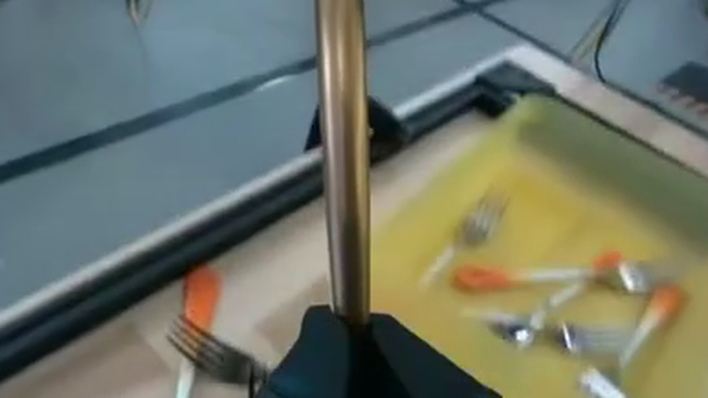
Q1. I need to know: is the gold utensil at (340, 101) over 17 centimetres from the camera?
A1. No

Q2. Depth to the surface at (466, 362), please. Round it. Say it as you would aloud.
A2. Thirty-one centimetres

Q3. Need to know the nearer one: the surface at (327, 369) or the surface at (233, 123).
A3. The surface at (327, 369)

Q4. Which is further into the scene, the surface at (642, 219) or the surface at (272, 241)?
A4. The surface at (642, 219)

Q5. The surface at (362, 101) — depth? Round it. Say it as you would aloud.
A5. Ten centimetres

